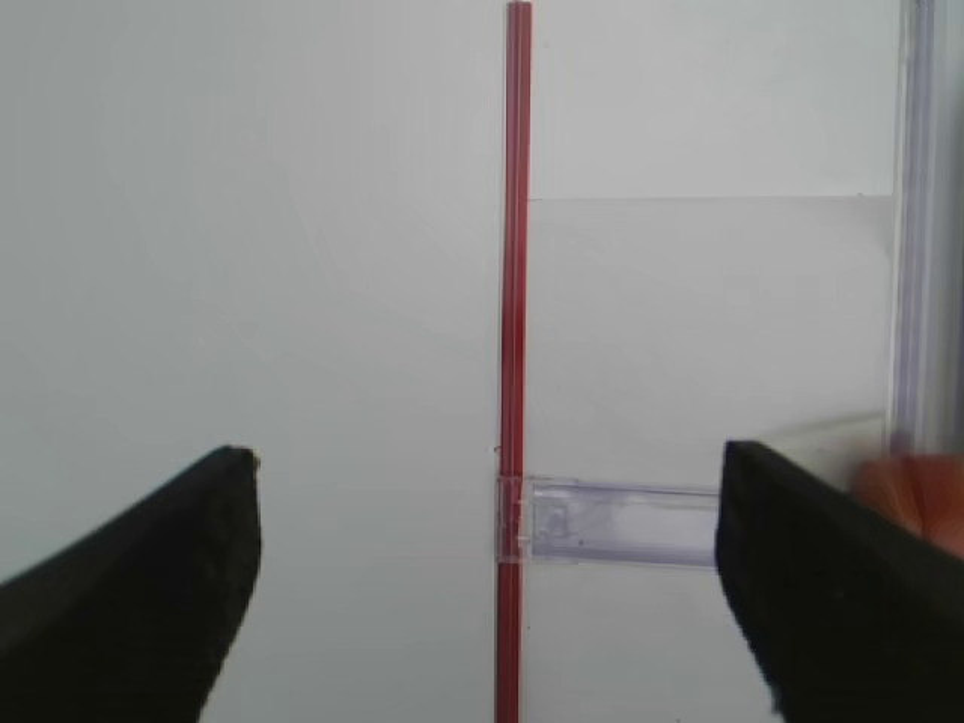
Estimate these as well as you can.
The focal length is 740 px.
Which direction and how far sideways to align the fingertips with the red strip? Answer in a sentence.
Relative to the jaws, the side-to-side position of the red strip is 1.6 cm to the right.

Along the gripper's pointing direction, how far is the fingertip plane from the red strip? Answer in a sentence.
The axial distance from the jaws to the red strip is 20.1 cm.

